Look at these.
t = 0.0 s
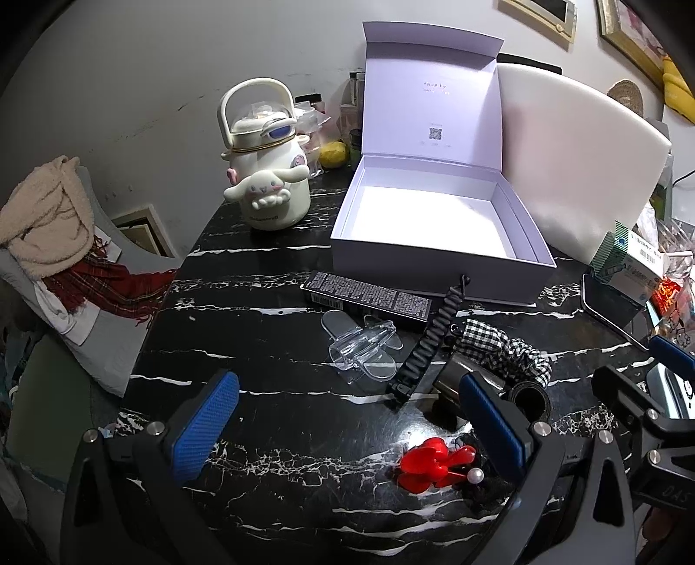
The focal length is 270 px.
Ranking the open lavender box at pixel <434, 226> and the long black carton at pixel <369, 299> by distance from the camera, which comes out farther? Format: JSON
{"estimate": "open lavender box"}
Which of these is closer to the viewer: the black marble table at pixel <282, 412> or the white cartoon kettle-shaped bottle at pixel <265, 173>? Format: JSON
{"estimate": "black marble table"}
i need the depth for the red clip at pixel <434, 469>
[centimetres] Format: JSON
{"estimate_cm": 13.2}
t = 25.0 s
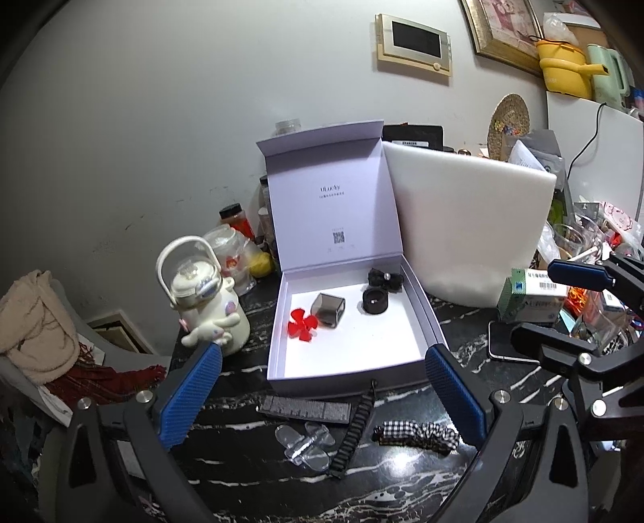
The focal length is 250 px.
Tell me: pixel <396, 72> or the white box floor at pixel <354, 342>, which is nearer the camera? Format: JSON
{"estimate": "white box floor at pixel <354, 342>"}
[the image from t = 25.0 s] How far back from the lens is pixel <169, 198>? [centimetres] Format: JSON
{"estimate_cm": 56.1}
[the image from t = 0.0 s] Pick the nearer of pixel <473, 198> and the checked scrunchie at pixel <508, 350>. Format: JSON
{"estimate": "checked scrunchie at pixel <508, 350>"}
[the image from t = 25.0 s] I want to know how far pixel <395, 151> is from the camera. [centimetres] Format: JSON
{"estimate_cm": 36.7}
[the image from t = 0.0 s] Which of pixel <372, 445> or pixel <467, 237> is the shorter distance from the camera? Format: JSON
{"estimate": "pixel <372, 445>"}
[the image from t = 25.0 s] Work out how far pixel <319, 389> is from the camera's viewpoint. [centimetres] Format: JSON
{"estimate_cm": 28.6}
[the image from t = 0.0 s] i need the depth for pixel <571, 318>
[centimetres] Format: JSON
{"estimate_cm": 22.5}
